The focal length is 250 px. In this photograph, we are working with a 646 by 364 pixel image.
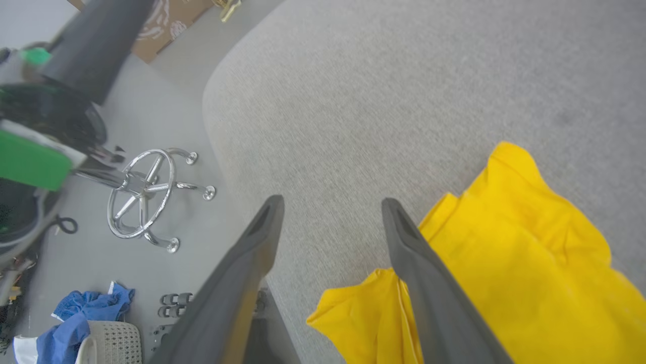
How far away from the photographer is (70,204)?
3.801ft

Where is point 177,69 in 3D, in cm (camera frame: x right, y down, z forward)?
(-73.2, -55.0, 121.6)

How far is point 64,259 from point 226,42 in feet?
3.907

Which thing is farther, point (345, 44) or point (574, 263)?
point (345, 44)

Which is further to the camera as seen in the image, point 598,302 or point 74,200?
point 74,200

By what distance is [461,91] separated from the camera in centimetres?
18.6

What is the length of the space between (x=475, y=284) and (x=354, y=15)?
27.6cm

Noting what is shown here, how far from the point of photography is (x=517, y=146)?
14.3 cm

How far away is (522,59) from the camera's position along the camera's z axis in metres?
0.175

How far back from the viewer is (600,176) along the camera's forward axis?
0.134 m

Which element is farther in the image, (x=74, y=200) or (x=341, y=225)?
(x=74, y=200)

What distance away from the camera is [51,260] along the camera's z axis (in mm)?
1060

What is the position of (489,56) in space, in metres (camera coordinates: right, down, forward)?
(0.126, -0.094, 0.186)

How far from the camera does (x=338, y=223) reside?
0.198m

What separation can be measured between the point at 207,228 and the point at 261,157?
590 mm

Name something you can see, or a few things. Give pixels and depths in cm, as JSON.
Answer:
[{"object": "garment", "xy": [530, 253], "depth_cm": 11.2}]

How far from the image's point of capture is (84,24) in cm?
10.2
